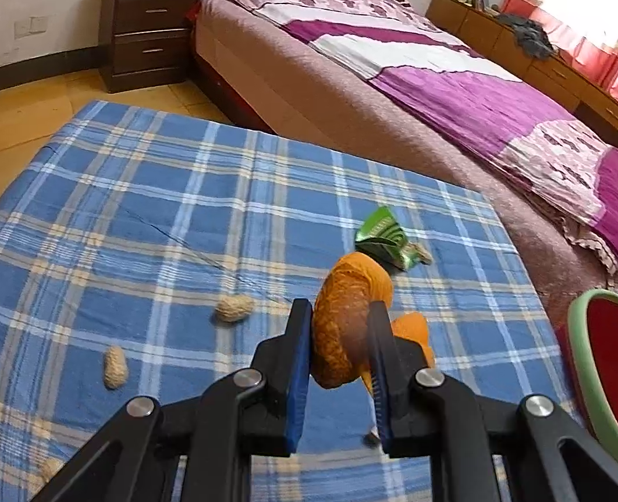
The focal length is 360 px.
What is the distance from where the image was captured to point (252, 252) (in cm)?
29.1

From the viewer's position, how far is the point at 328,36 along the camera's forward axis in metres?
1.057

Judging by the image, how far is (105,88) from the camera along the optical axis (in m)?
1.364

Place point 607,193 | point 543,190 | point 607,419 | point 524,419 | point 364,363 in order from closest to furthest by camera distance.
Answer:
point 524,419 < point 364,363 < point 607,419 < point 543,190 < point 607,193

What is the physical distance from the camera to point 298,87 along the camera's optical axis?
3.344 feet

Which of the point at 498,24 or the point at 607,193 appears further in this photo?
the point at 498,24

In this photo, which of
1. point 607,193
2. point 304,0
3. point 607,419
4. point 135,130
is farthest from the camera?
point 304,0

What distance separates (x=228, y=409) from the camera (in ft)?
0.237

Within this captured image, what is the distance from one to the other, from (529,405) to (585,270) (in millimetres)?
778

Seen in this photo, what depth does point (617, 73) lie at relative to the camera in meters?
1.863

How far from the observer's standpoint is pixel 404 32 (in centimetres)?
154.6

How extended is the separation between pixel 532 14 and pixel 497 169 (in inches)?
116.23

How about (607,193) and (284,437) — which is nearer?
(284,437)

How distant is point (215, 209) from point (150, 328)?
5.08 inches

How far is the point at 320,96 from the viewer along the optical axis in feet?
3.172

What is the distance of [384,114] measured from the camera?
861 mm

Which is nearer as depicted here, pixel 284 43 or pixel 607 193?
pixel 607 193

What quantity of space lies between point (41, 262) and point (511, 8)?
3.697 metres

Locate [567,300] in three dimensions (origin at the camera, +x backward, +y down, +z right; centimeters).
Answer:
(-63.8, 12.4, 56.5)

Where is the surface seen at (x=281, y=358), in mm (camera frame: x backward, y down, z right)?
(-91, 28, -8)

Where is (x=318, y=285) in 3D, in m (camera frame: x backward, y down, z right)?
(-0.289, 0.028, 0.007)

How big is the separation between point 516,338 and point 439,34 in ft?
7.607

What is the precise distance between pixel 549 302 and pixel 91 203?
845mm
